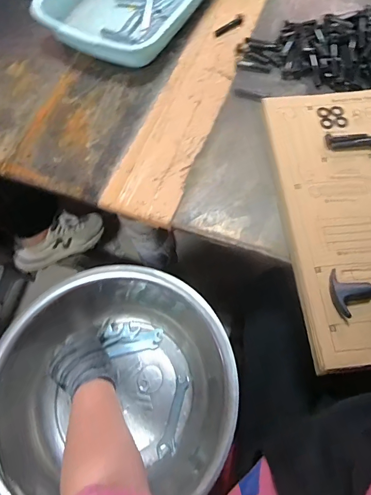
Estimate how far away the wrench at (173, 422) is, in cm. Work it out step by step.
Opposite edges: (186, 377), (162, 458)
Physical span across the line of sight: about 13.3 cm
Span in pixels = sqrt((186 - 162)^2 + (458 - 377)^2) = 84 px
Focal length: about 390 px
Depth = focal length * physical span / span in pixels = 390 * 13.3 / 84 = 61.8 cm
